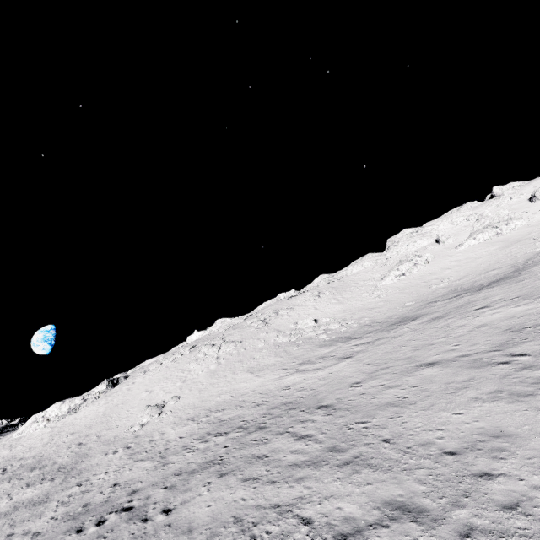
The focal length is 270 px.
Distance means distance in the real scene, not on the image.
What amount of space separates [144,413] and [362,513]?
27.1 metres

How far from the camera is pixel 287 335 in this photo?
36969mm

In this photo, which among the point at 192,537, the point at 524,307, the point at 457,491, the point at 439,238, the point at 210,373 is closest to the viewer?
the point at 457,491

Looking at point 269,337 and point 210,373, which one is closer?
point 210,373

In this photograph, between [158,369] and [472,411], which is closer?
[472,411]

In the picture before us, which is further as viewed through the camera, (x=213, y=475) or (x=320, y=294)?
(x=320, y=294)

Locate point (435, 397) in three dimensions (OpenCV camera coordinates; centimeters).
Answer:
(743, 573, 1210)

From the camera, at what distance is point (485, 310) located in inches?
823

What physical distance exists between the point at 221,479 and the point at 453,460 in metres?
9.25

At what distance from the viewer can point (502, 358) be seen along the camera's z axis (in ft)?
43.7

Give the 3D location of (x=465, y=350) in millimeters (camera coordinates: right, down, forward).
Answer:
(11343, 4679, 15680)

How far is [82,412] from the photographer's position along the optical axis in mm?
37906

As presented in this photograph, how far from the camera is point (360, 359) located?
21.1m

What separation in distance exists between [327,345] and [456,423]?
779 inches

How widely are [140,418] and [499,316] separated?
31.8m

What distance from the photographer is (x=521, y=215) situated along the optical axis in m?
48.8

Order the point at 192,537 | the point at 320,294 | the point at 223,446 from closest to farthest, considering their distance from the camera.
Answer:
the point at 192,537
the point at 223,446
the point at 320,294

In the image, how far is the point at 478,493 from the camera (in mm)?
7141

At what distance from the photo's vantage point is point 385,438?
10.6 meters

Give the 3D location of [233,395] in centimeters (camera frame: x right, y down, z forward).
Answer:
(-343, 1172, 2527)

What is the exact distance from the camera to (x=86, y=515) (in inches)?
543

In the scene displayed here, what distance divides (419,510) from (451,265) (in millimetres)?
45944

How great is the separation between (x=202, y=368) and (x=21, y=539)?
21.5 m
